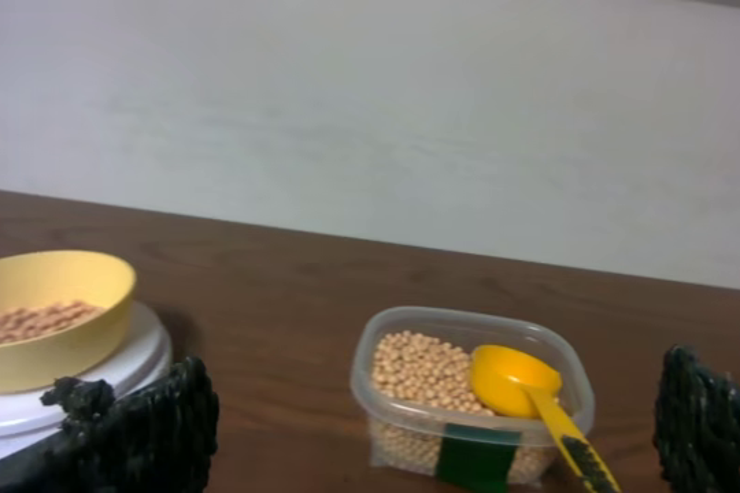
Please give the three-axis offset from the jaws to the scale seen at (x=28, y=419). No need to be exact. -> 239 millimeters to the left, 134 millimeters down, 122 millimeters forward
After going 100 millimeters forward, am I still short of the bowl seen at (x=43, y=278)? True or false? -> True
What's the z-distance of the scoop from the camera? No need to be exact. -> 288 millimeters
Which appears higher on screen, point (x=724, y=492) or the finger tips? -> The finger tips
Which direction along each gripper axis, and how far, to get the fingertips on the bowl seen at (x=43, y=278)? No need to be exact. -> 291 millimeters to the left, 91 millimeters down, 217 millimeters forward
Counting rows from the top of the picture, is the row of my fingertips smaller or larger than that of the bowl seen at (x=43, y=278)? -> Larger
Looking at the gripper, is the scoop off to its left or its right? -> Right
